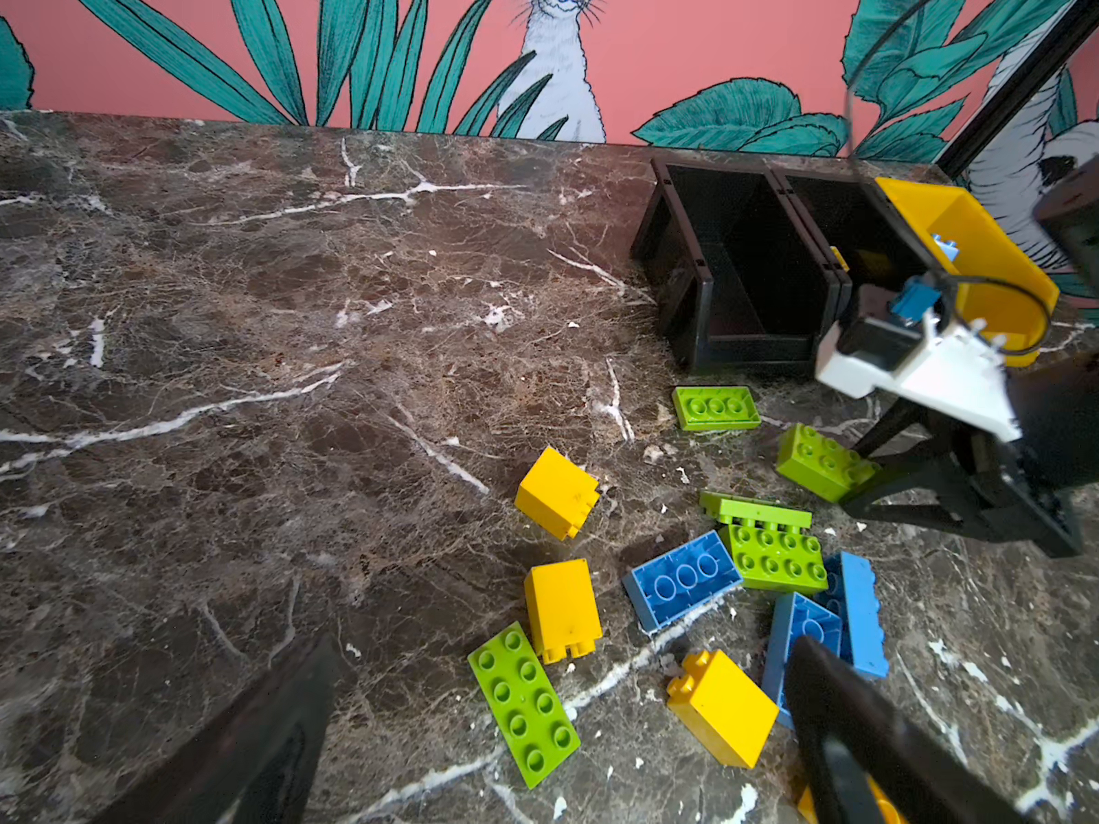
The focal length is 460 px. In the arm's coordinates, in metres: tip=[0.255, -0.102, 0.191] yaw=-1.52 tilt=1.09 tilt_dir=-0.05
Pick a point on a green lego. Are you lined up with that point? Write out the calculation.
Green lego: pixel (528, 711)
Going straight down, the gripper lands at: (481, 714)
Error right in the picture ≈ 0.023 m
Error up in the picture ≈ 0.001 m
Picture right, in the arm's axes = (cos(yaw), sin(yaw)) = (cos(-1.52), sin(-1.52)) = (0.051, -0.999)
Picture up, in the arm's axes = (-sin(yaw), cos(yaw)) = (0.999, 0.051)
Move = error right · picture right + error up · picture up = 0.023 · (0.051, -0.999) + 0.001 · (0.999, 0.051) = (0.002, -0.023) m
Target = tip + move = (0.255, -0.102) + (0.002, -0.023) = (0.257, -0.125) m
Length of the move = √(0.002² + (-0.023)²) = 0.023 m
Lined up (within 0.02 m)? 0.023 ≥ 0.02, so no
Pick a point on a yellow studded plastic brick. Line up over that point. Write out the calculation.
Yellow studded plastic brick: pixel (720, 705)
Going straight down, the gripper lands at: (481, 714)
Error right in the picture ≈ 0.119 m
Error up in the picture ≈ 0.002 m
Picture right, in the arm's axes = (cos(yaw), sin(yaw)) = (cos(-1.52), sin(-1.52)) = (0.051, -0.999)
Picture up, in the arm's axes = (-sin(yaw), cos(yaw)) = (0.999, 0.051)
Move = error right · picture right + error up · picture up = 0.119 · (0.051, -0.999) + 0.002 · (0.999, 0.051) = (0.008, -0.119) m
Target = tip + move = (0.255, -0.102) + (0.008, -0.119) = (0.263, -0.221) m
Length of the move = √(0.008² + (-0.119)²) = 0.119 m
Lined up already (within 0.02 m)? 0.119 ≥ 0.02, so no
